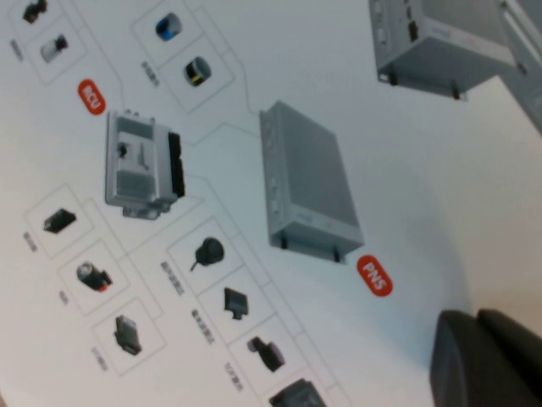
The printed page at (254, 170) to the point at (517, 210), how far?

6.9 cm

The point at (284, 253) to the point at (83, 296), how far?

6.1 cm

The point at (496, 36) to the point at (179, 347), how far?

11.8 cm

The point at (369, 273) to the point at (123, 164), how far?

7.6 cm

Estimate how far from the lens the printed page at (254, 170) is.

14.4 cm

